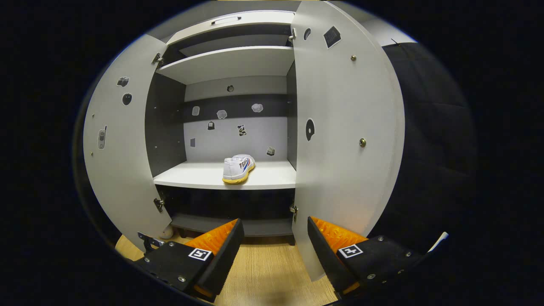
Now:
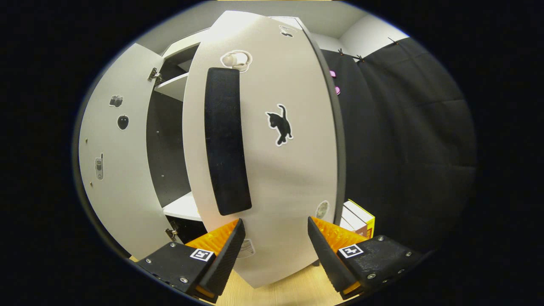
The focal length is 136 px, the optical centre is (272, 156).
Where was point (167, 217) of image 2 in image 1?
[156, 187]
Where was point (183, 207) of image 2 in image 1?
[172, 176]
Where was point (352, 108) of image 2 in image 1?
hidden
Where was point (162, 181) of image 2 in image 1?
[155, 152]
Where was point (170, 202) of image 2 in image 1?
[160, 172]
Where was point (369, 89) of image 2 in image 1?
hidden
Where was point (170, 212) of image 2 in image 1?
[160, 181]
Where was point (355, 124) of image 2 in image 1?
hidden
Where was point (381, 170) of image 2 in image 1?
hidden
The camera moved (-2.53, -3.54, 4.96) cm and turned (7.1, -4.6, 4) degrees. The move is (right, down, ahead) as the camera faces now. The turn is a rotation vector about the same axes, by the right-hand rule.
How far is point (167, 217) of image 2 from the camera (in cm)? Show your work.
Same point in image 1: (156, 187)
Lens distortion: too large to triangulate
Depth ≈ 30.4 cm
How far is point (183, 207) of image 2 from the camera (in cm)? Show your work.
Same point in image 1: (172, 176)
Lens distortion: too large to triangulate
Depth ≈ 34.3 cm
